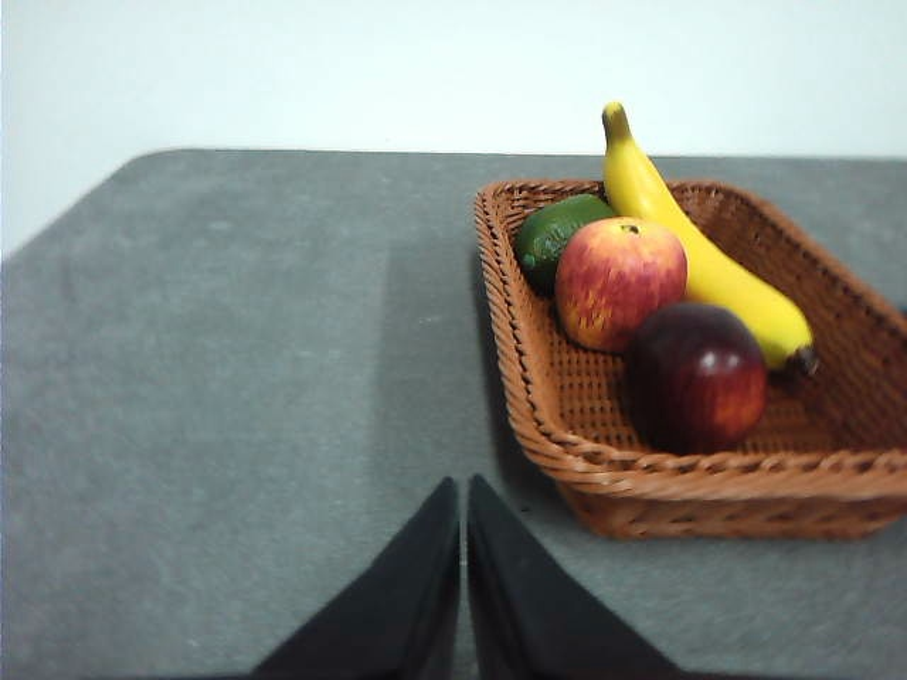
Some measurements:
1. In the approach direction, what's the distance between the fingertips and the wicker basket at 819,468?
about 82 mm
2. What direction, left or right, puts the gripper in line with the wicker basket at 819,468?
right
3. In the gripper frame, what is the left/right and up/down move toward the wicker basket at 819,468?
right by 117 mm; down by 44 mm
